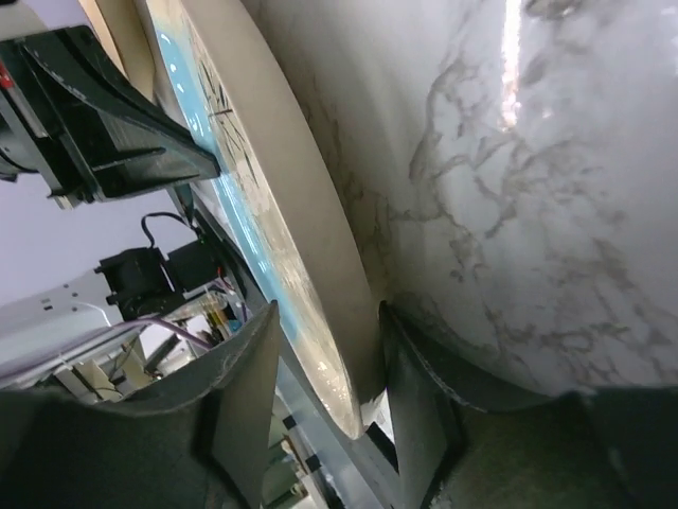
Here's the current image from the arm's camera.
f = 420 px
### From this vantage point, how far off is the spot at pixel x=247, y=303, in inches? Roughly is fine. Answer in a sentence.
Measured from the camera, the spot at pixel x=247, y=303 is 21 inches away.

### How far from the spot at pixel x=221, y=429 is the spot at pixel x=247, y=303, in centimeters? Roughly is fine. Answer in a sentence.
The distance separating the spot at pixel x=247, y=303 and the spot at pixel x=221, y=429 is roughly 49 centimeters.

